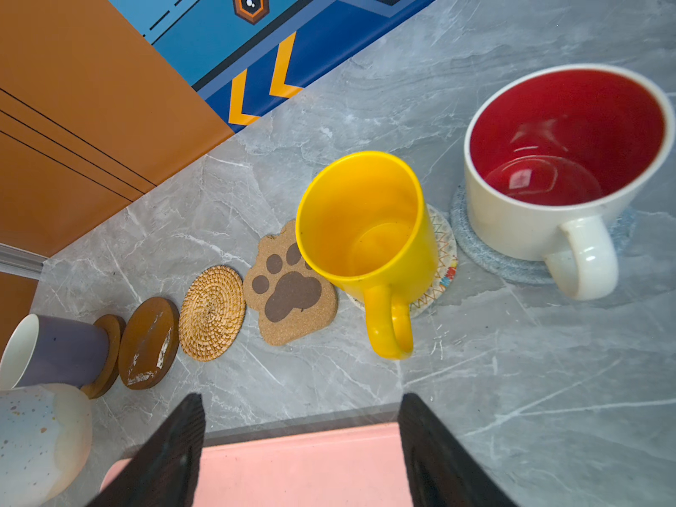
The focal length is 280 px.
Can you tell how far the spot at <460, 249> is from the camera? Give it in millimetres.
249

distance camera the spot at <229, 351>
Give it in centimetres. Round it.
31

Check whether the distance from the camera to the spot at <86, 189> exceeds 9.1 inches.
yep

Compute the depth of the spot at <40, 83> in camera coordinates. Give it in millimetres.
332

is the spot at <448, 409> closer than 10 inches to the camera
yep

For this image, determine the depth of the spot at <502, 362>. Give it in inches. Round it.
8

